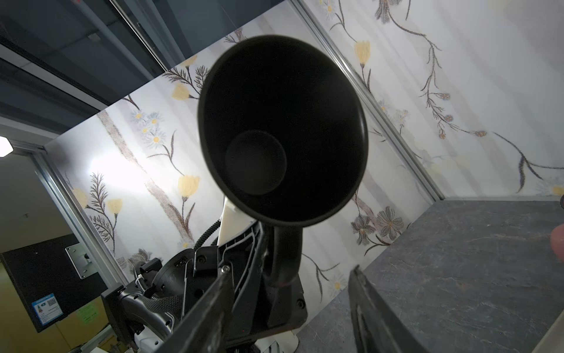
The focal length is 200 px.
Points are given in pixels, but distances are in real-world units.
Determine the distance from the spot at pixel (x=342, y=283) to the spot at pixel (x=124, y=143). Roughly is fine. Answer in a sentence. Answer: That's roughly 0.88 metres.
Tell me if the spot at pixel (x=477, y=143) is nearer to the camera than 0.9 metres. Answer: Yep.
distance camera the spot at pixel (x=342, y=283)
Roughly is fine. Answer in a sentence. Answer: I'd estimate 0.70 metres.
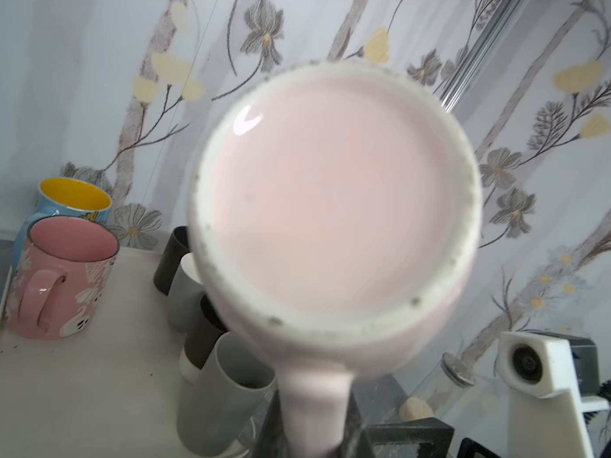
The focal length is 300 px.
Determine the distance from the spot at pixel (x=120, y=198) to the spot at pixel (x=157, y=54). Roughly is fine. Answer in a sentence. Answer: That's roughly 0.24 metres.
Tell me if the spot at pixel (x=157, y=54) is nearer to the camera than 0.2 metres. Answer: Nope.
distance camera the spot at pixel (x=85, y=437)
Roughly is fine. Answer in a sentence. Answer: I'd estimate 0.30 metres.
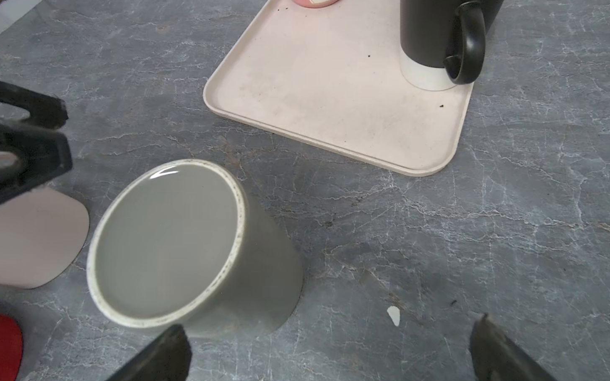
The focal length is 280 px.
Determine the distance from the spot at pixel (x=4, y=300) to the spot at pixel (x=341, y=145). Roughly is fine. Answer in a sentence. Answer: That's roughly 0.32 metres.
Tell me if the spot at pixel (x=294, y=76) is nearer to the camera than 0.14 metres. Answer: Nope.
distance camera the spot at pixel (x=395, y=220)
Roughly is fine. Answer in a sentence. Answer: I'd estimate 0.23 metres.
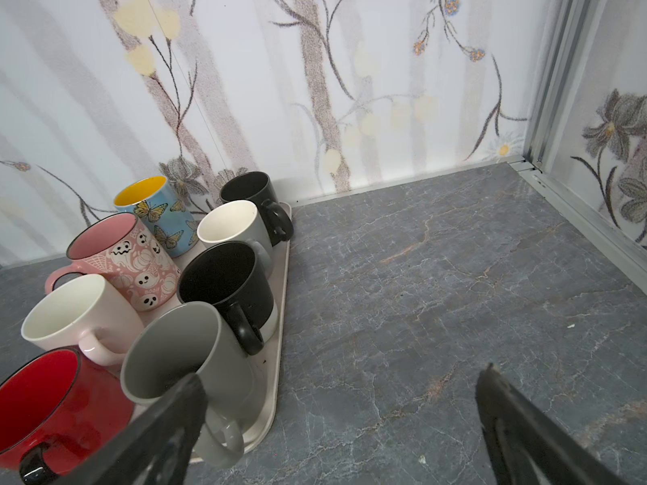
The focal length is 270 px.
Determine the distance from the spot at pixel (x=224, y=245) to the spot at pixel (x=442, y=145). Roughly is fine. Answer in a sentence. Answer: That's roughly 0.44 metres.
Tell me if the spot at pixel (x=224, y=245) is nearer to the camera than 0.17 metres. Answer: Nope.
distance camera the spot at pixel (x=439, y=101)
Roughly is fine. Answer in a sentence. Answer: I'd estimate 0.47 metres.
